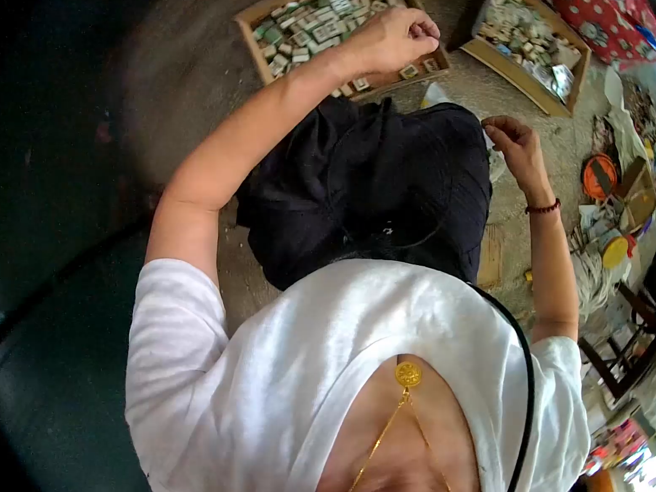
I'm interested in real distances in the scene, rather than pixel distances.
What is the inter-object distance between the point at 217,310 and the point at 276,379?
0.242 feet

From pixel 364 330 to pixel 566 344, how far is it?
0.263 meters

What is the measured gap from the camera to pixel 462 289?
0.696 feet

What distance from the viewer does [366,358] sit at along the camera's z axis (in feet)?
0.590

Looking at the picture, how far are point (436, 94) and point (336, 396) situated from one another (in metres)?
0.672

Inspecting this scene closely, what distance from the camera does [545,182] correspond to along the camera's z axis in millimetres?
227

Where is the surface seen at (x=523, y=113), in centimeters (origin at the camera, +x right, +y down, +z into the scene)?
(53.7, -37.7, 50.2)

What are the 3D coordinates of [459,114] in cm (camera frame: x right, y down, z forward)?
(21.0, -21.5, 34.3)

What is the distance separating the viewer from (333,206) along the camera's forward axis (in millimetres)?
348

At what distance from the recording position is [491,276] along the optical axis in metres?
0.729

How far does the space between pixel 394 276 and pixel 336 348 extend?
90 millimetres

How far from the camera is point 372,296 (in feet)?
0.713

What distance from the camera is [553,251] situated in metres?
0.235

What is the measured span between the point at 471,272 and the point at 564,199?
555mm

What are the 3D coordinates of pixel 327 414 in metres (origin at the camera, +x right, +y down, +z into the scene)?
(-0.003, 0.107, 0.140)

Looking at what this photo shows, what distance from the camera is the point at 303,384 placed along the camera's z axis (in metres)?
0.158

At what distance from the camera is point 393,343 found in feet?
0.634
